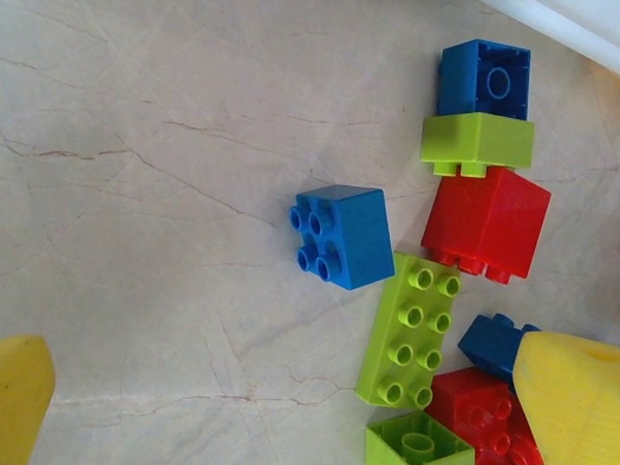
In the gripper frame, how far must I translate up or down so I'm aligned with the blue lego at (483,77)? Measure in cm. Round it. up 3 centimeters
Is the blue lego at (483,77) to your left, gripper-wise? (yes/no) no
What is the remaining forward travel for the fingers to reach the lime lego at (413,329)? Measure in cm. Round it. 8 centimeters
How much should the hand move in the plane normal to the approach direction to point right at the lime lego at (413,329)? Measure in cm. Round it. right 6 centimeters and down 7 centimeters
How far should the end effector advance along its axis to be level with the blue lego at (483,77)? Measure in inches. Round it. 5 inches
